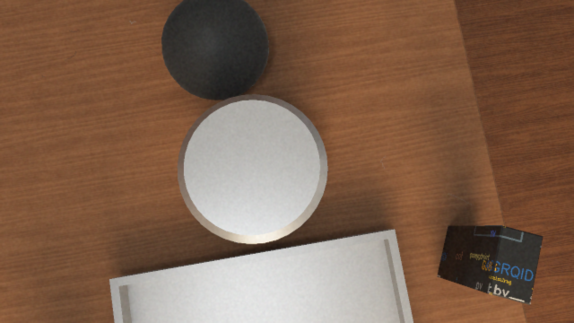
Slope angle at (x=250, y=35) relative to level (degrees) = 47 degrees
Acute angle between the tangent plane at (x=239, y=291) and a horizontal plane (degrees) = 0 degrees
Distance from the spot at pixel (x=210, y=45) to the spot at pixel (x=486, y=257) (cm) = 19.7 cm
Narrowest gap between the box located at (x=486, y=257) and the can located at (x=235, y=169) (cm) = 9.6 cm
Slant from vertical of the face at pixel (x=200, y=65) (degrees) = 51 degrees
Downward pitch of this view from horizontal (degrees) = 82 degrees
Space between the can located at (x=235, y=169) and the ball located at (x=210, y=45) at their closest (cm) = 2.2 cm
